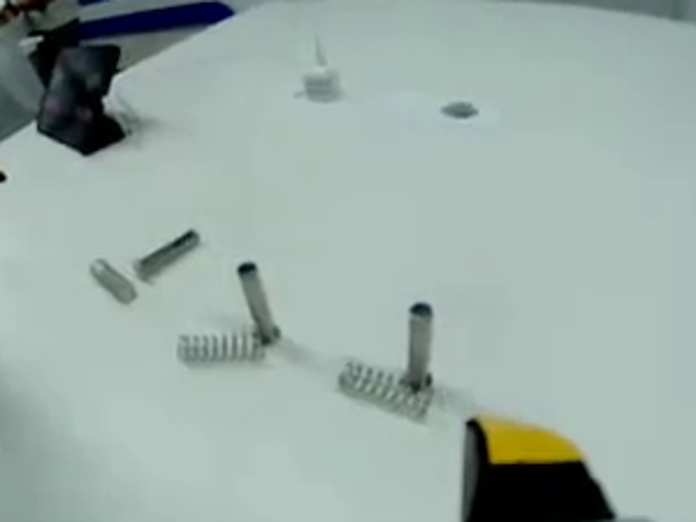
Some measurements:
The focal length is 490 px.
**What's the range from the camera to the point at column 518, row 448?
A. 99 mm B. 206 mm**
A

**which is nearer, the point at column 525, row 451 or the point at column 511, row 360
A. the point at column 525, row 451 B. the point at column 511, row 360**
A

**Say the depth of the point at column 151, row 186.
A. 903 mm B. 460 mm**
B

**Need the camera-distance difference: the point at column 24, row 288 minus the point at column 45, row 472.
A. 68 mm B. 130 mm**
B

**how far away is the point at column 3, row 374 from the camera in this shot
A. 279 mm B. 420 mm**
A

